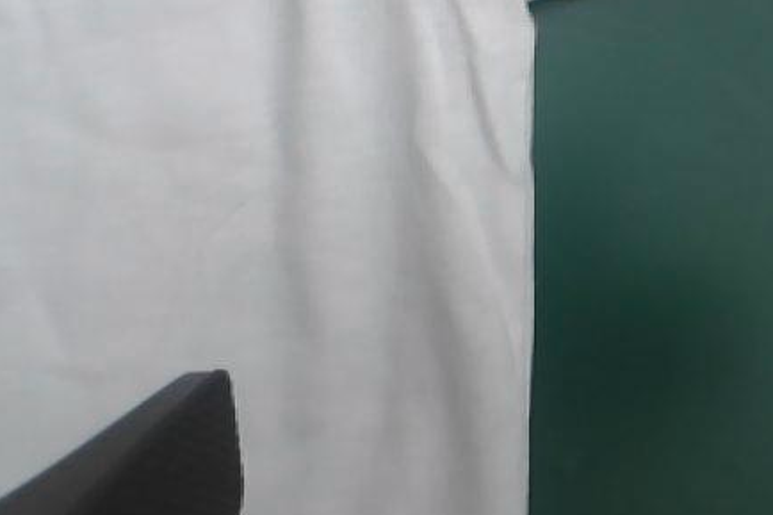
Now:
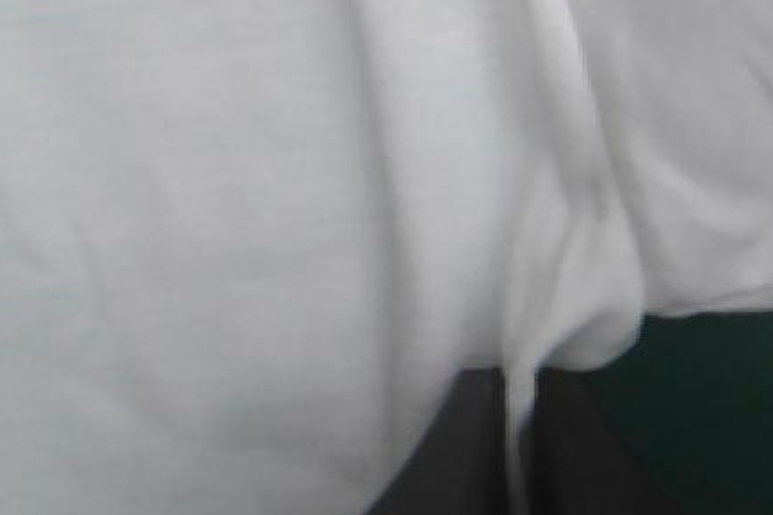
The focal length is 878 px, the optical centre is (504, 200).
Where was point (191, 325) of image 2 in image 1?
[127, 65]
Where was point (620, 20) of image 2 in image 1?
out of view
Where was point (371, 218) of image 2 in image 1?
out of view
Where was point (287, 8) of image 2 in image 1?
out of view
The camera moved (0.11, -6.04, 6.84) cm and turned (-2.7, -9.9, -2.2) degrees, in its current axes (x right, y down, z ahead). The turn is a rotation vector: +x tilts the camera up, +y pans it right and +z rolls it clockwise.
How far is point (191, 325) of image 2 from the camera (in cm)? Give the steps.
Match in image 1: (127, 65)
Lens distortion: small
Corrected for the turn = (127, 65) rotated by (2.7, 9.9, 2.2) degrees = (299, 20)
Disparity in y = 20 - 325 = -305 px
Pixels from centre = 20 - 200 = -180 px
Depth = (focal length * move down - pixels from centre * move ahead) / disparity = (878 * (-6.04) - (-180) * 6.84) / (-305) = (-5303.12 - (-1231.2)) / (-305) = -4071.92 / (-305) = 13.4 cm
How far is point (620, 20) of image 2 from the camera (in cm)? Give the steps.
Match in image 1: out of view, so can't triangulate
Depth by eye: about 12.1 cm
